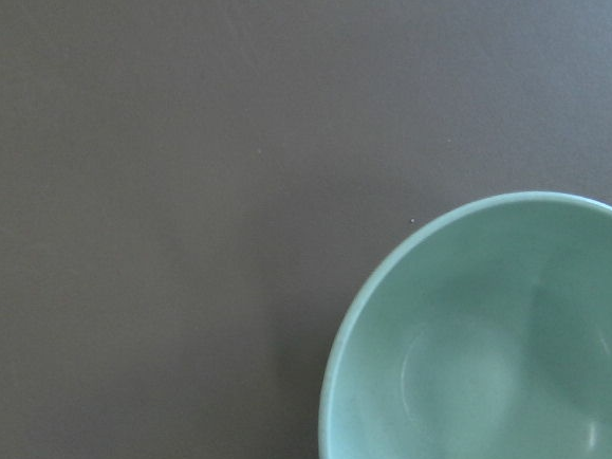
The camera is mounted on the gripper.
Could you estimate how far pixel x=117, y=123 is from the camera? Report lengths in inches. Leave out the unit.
7.4

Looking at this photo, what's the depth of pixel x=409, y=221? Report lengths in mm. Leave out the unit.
198

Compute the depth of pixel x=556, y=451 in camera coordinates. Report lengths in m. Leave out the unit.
0.188

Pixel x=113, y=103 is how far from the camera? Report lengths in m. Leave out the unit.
0.188

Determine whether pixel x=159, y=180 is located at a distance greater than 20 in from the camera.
No.

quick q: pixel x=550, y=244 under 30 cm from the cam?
Yes.

